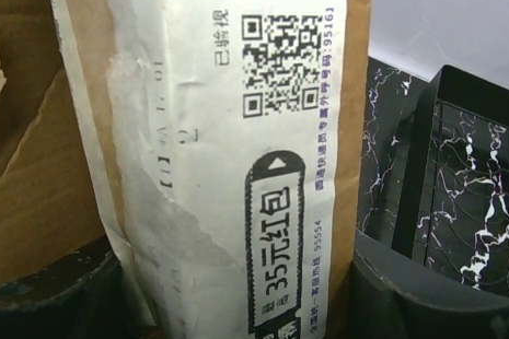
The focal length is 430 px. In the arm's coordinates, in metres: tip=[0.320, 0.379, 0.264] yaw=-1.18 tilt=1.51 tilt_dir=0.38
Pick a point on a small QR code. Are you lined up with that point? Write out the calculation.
Small QR code: at (280, 44)
Where the gripper would land if it went straight down: (234, 211)
Error right in the image ≈ -0.003 m
Error up in the image ≈ -0.018 m, ignoring height (the point only appears above the landing spot because of the viewpoint)
Image right, in the arm's axes = (cos(yaw), sin(yaw)) = (cos(-1.18), sin(-1.18)) = (0.381, -0.925)
Image up, in the arm's axes = (-sin(yaw), cos(yaw)) = (0.925, 0.381)
Move = error right × image right + error up × image up = -0.003 × (0.381, -0.925) + (-0.018) × (0.925, 0.381) = (-0.018, -0.004) m
Target = tip + move = (0.320, 0.379) + (-0.018, -0.004) = (0.302, 0.375) m
Distance to move = √((-0.018)² + (-0.004)²) = 0.018 m
Lined up (within 0.02 m)? 0.018 < 0.02, so yes
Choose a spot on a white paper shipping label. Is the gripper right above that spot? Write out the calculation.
White paper shipping label: at (224, 79)
Where the gripper would land if it went straight down: (234, 211)
Error right in the image ≈ -0.012 m
Error up in the image ≈ -0.026 m, ignoring height (the point only appears above the landing spot because of the viewpoint)
Image right, in the arm's axes = (cos(yaw), sin(yaw)) = (cos(-1.18), sin(-1.18)) = (0.381, -0.925)
Image up, in the arm's axes = (-sin(yaw), cos(yaw)) = (0.925, 0.381)
Move = error right × image right + error up × image up = -0.012 × (0.381, -0.925) + (-0.026) × (0.925, 0.381) = (-0.029, 0.001) m
Target = tip + move = (0.320, 0.379) + (-0.029, 0.001) = (0.291, 0.380) m
Distance to move = √((-0.029)² + 0.001²) = 0.029 m
Lined up (within 0.02 m)? 0.029 ≥ 0.02, so no
